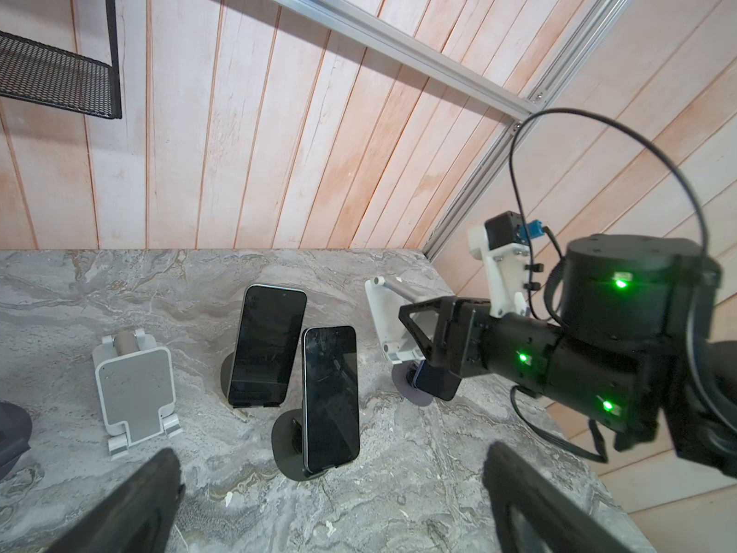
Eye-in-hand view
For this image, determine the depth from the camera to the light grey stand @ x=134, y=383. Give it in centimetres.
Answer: around 28.6 centimeters
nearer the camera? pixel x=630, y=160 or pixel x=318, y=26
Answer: pixel x=318, y=26
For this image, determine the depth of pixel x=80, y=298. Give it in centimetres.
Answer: around 36.7 centimeters
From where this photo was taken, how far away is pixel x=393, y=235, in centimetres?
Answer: around 81.8 centimeters
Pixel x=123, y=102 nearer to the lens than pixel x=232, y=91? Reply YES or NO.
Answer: YES
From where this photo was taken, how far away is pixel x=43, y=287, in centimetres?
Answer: around 35.3 centimeters
